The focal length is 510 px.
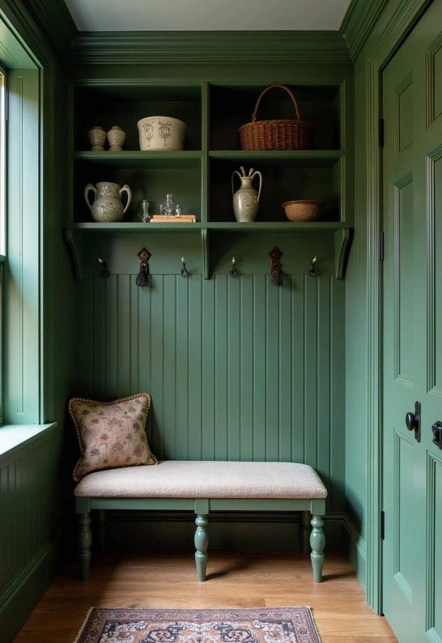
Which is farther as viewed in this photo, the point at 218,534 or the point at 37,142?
the point at 218,534

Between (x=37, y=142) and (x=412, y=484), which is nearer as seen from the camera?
(x=412, y=484)

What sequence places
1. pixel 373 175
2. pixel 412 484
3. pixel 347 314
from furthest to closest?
1. pixel 347 314
2. pixel 373 175
3. pixel 412 484

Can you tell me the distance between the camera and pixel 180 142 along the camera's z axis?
266 cm

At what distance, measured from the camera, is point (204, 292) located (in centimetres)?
280

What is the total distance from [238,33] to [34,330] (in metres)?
1.76

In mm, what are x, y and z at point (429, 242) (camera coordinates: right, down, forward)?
(698, -266, 1701)

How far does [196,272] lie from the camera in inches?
110

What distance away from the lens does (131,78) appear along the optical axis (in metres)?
2.62

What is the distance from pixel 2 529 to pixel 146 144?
6.23ft

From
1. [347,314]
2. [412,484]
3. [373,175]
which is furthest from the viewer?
[347,314]

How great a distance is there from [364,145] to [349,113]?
31 centimetres

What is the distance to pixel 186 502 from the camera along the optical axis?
2.43 metres

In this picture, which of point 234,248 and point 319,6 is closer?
point 319,6

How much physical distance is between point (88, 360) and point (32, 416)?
52cm

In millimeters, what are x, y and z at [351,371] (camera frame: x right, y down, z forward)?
(683, 260, 2646)

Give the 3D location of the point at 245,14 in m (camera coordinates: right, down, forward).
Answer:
(0.11, -1.44, 2.37)

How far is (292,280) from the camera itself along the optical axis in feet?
9.16

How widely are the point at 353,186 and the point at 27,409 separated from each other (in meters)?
1.93

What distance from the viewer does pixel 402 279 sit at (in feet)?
6.60

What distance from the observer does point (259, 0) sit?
225 centimetres

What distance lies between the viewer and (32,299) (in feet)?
7.73

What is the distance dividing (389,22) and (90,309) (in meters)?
1.96
